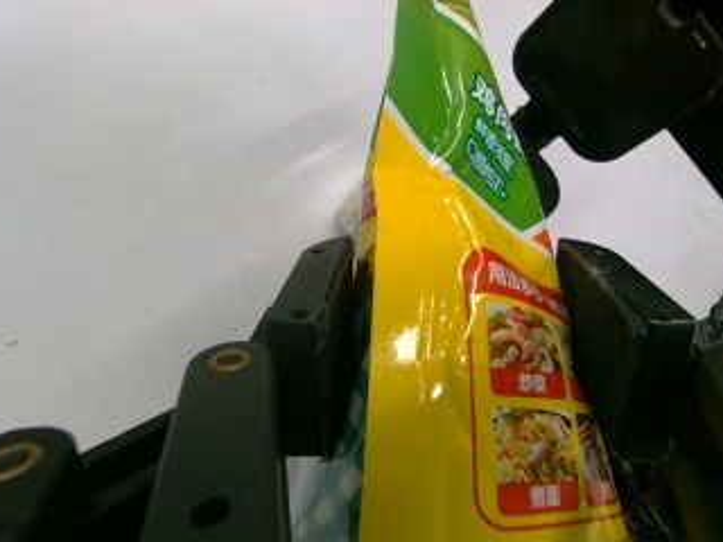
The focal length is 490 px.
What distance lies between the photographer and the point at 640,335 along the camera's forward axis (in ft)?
0.228

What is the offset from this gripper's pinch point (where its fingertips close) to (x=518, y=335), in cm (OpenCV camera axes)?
(0.7, 0.9, -2.8)

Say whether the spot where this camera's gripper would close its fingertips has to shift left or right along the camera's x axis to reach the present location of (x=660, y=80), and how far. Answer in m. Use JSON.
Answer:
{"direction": "right", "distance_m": 0.104}

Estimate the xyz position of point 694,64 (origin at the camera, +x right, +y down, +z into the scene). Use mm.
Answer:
(132, -82, 182)

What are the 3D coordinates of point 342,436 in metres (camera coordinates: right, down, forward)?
(-0.003, 0.029, 0.086)

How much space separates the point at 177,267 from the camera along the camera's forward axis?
0.240 metres

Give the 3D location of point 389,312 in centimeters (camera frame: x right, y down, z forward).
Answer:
(0.5, 0.7, 8.1)

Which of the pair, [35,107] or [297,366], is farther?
[35,107]

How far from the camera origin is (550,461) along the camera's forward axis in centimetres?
7.4

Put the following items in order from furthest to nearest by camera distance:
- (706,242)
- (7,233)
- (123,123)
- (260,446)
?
(706,242), (123,123), (7,233), (260,446)

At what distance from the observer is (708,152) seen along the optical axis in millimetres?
771

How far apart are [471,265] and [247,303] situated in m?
0.178

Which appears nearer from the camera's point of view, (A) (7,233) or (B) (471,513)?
(B) (471,513)

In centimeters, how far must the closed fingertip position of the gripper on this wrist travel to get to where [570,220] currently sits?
27.0

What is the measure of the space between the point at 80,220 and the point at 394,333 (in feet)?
0.666

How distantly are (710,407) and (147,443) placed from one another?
7.9 centimetres

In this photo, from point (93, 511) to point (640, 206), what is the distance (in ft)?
1.354

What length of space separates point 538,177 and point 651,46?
0.070m

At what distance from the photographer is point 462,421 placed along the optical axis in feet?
0.242

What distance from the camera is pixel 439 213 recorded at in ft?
0.299

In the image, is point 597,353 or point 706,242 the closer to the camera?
point 597,353

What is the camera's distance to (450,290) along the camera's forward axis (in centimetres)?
8.3

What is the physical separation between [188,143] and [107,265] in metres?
0.074

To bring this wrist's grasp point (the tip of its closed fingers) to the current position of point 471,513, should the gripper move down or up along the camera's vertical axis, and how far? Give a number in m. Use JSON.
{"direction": "down", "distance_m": 0.033}

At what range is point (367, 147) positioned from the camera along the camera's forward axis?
0.298 m

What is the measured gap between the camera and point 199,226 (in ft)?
0.817

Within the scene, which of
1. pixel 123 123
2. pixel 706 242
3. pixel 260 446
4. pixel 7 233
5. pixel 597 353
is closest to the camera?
pixel 260 446
